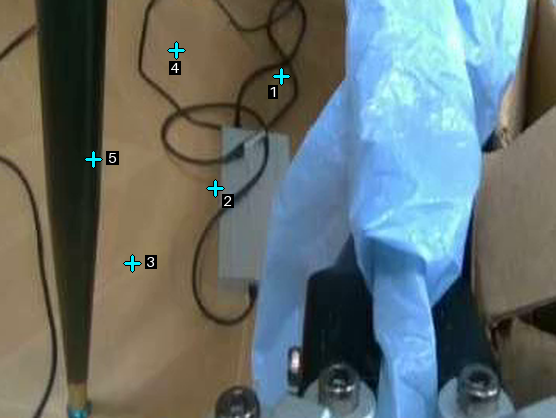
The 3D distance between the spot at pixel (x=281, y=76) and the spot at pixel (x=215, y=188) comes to 277 mm.
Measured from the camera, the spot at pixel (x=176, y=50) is 1121 mm away.
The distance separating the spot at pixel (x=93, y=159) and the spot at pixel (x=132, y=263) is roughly 440 mm.
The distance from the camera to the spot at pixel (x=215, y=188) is 991 mm.
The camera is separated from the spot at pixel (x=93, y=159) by 484 mm.
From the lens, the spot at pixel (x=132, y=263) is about 903 mm away.
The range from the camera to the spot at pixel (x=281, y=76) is 1145 mm.
